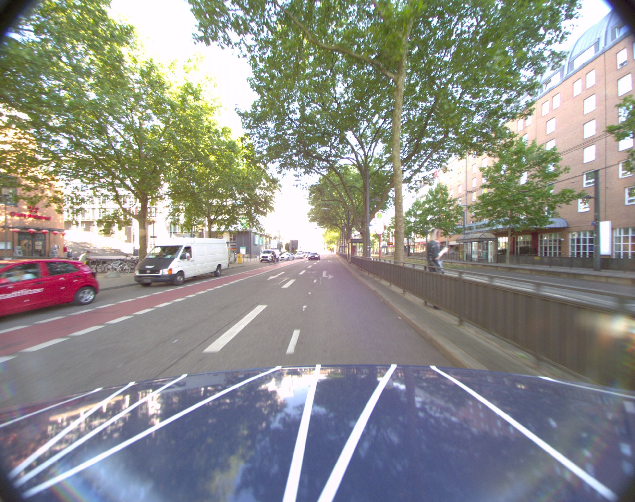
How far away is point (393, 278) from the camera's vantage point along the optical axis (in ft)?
24.9

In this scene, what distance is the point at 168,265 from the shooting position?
10.5m

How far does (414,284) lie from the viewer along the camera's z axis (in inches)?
230

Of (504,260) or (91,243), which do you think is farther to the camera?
(91,243)

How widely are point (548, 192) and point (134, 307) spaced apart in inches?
1037

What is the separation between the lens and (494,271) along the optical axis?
1676 centimetres

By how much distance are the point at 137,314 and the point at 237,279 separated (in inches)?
317

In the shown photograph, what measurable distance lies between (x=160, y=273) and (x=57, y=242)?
33.5 m

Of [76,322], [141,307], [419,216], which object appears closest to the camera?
[76,322]

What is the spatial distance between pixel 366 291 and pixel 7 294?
9.81 metres

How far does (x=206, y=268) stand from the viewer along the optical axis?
13.4 m

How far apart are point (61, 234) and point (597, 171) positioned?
65.9 m

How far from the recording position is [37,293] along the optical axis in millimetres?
5779

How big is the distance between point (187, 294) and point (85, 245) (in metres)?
49.7

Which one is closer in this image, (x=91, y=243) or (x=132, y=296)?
(x=132, y=296)

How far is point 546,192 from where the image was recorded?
17.2 m

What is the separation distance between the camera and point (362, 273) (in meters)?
14.0

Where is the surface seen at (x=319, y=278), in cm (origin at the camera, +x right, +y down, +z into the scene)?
(2, 148, 1339)

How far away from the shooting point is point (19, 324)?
18.3 ft

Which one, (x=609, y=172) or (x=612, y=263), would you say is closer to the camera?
(x=612, y=263)

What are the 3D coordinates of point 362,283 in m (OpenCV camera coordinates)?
(1.99, 1.37, 10.12)

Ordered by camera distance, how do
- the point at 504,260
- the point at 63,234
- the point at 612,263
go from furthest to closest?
the point at 63,234
the point at 504,260
the point at 612,263

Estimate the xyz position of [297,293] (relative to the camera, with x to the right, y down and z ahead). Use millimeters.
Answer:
(-837, 1596, 8868)
